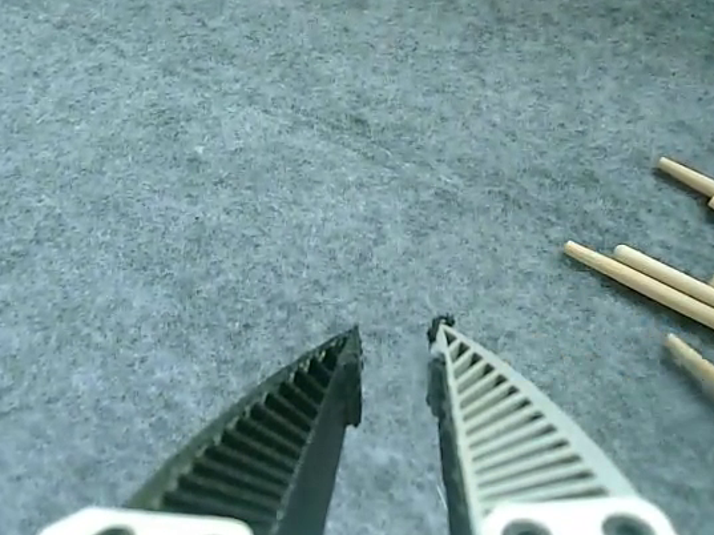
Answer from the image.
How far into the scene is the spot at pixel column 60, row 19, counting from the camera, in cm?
The camera is 25.7 cm from the spot at pixel column 60, row 19.

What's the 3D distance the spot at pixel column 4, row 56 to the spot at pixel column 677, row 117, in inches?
They're about 10.4 in apart.

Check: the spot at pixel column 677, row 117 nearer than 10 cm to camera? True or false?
False.

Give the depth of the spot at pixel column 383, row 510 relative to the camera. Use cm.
16.2 cm, roughly.

